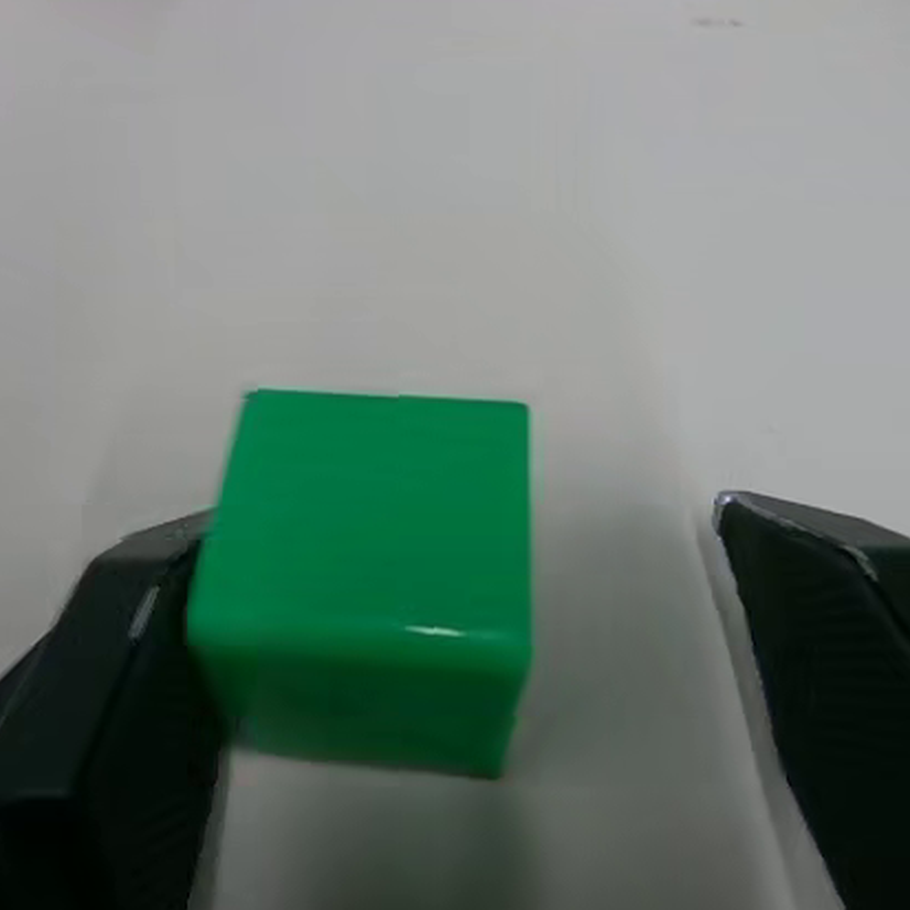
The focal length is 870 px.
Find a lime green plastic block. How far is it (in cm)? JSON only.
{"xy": [362, 596], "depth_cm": 7.1}
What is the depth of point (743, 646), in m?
0.10
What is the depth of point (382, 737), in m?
0.08
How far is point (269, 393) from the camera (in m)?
0.09
